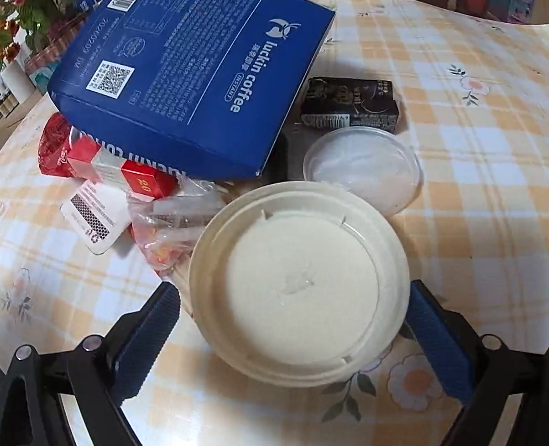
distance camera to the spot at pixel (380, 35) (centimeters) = 25.9
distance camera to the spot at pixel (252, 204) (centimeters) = 13.0
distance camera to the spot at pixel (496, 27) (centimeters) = 26.7
